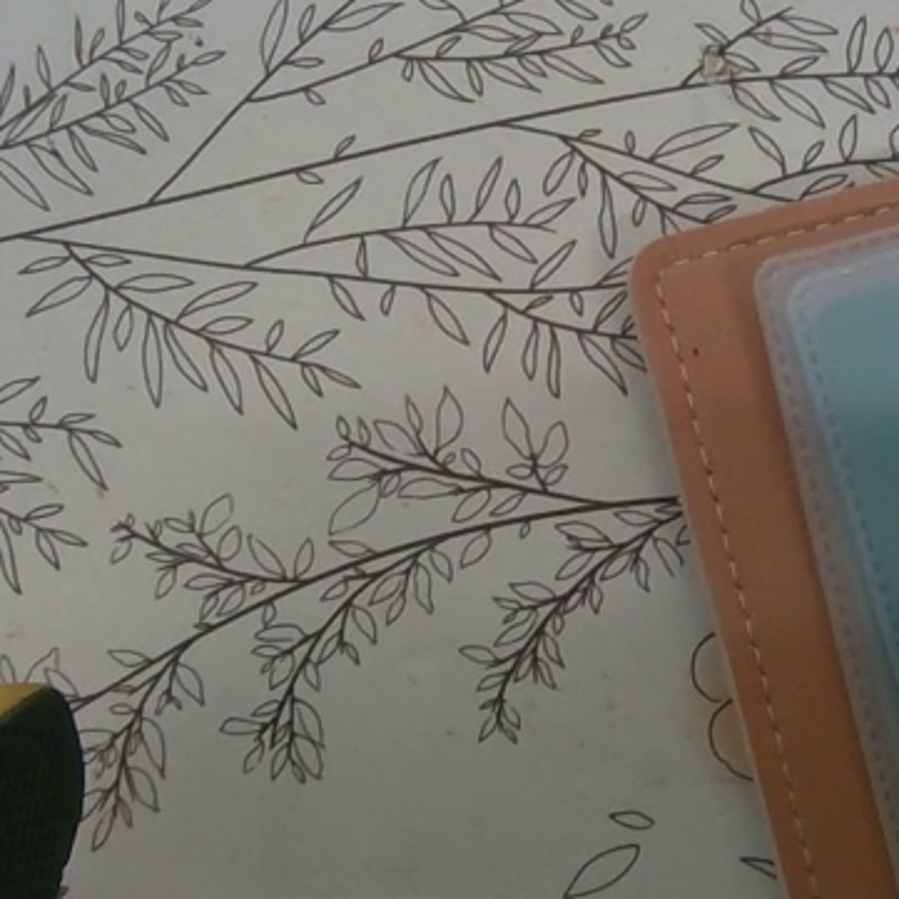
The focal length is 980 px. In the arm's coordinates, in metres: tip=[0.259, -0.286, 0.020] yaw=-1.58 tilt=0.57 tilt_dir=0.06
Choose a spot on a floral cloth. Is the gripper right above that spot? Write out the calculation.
Floral cloth: pixel (242, 392)
Going straight down, the gripper lands at: (552, 701)
Gap right in the image ~ -0.034 m
Gap up in the image ~ 0.035 m
Image right, in the arm's axes = (cos(yaw), sin(yaw)) = (cos(-1.58), sin(-1.58)) = (-0.009, -1.000)
Image up, in the arm's axes = (-sin(yaw), cos(yaw)) = (1.000, -0.009)
Move = gap right * image right + gap up * image up = -0.034 * (-0.009, -1.000) + 0.035 * (1.000, -0.009) = (0.035, 0.034) m
Target = tip + move = (0.259, -0.286) + (0.035, 0.034) = (0.294, -0.252) m
Distance to move = sqrt(0.035**2 + 0.034**2) = 0.049 m
Lined up (within 0.02 m)? 0.049 >= 0.02, so no
